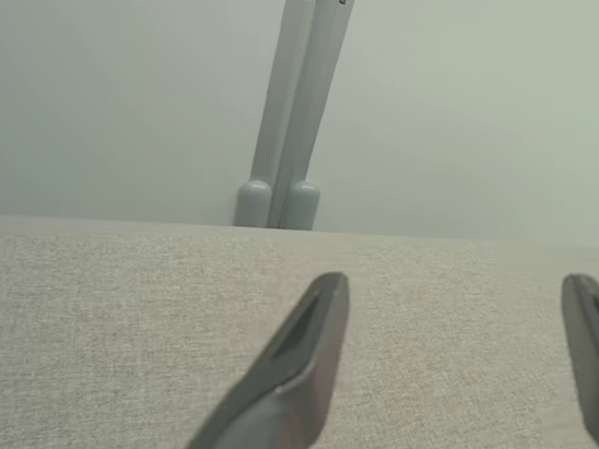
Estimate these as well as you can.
- depth of pixel 59,380
(Unit: cm) Digits only.
= 23.0
- Give me the range from the camera to pixel 241,219. (Unit: cm) Digits only.
= 67.1
- From where this photo was taken, how far away is the grey post at 292,56 (cm)? Digits only.
= 58.6
